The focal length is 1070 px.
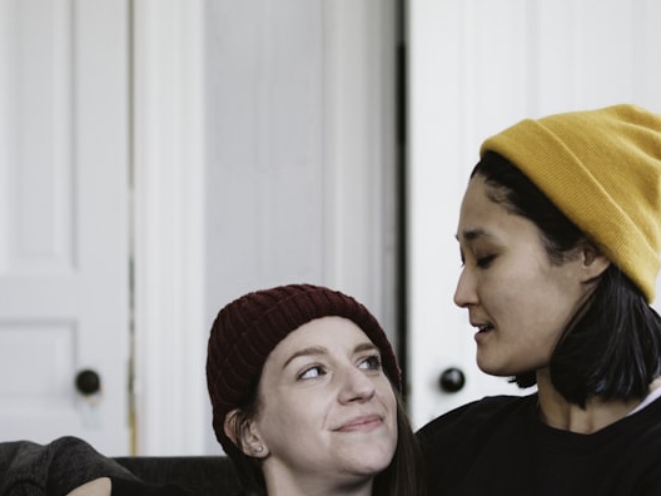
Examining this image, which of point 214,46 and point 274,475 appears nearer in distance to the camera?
point 274,475

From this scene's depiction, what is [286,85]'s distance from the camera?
299 cm

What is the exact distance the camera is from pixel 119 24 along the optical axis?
2.64 meters

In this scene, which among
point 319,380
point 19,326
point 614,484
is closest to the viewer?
point 614,484

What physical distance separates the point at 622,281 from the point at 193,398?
1543 mm

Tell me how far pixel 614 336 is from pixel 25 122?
177 cm

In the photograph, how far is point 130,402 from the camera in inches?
102

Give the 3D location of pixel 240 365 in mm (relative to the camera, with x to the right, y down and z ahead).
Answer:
(-131, 171, 1545)

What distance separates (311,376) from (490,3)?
1.44 m

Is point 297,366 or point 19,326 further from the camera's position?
point 19,326

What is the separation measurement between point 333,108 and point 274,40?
255 mm

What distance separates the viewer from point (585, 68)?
265 centimetres

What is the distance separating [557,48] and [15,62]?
1.32m

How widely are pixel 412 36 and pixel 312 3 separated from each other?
1.63ft

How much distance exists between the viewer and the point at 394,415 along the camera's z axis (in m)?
1.50

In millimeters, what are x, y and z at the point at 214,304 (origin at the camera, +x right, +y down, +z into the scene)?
(-328, 161, 3001)

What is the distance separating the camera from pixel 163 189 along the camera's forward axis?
2.63 m

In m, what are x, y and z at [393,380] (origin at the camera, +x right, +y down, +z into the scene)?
(0.10, 0.20, 1.64)

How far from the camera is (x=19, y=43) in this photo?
262 cm

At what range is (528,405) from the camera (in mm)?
1440

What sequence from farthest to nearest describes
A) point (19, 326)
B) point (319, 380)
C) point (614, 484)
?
point (19, 326) > point (319, 380) > point (614, 484)

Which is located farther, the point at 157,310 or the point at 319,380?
the point at 157,310

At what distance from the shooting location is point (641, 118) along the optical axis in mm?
1354
